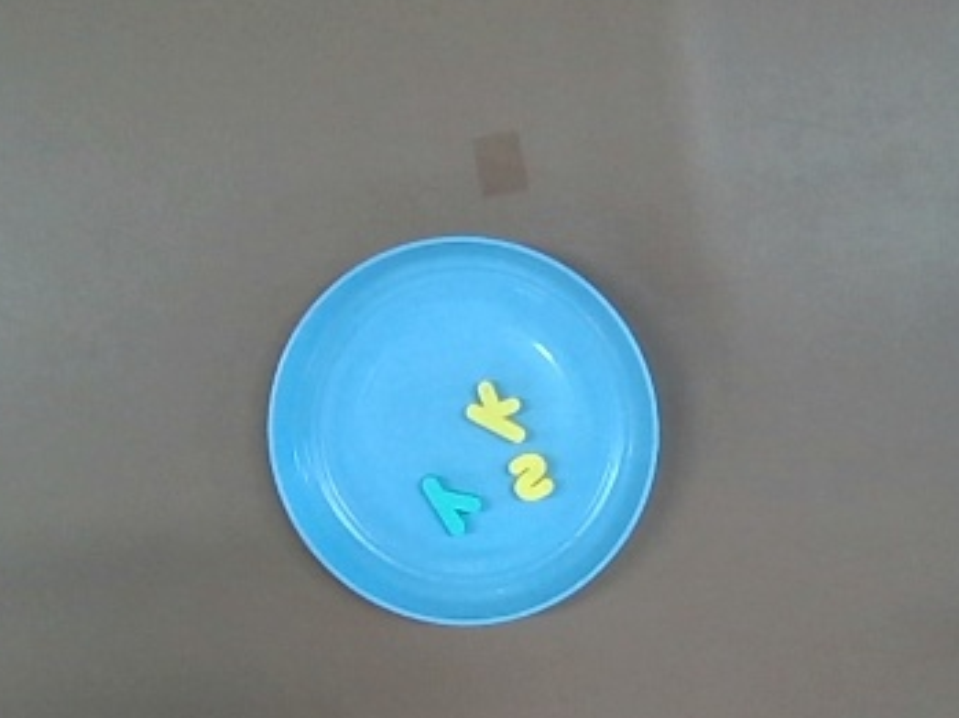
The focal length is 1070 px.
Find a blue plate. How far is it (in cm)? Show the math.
Position in the image: (465, 405)
Opposite edges: (270, 430), (658, 430)
Span in the image = 658 - 270 = 388 px
True span ≈ 19.7 cm
Depth = focal length * true span / span in the image = 1070 * 19.7 / 388 = 54.3 cm
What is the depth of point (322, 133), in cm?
54.2
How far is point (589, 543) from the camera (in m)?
0.558
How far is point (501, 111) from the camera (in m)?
0.540
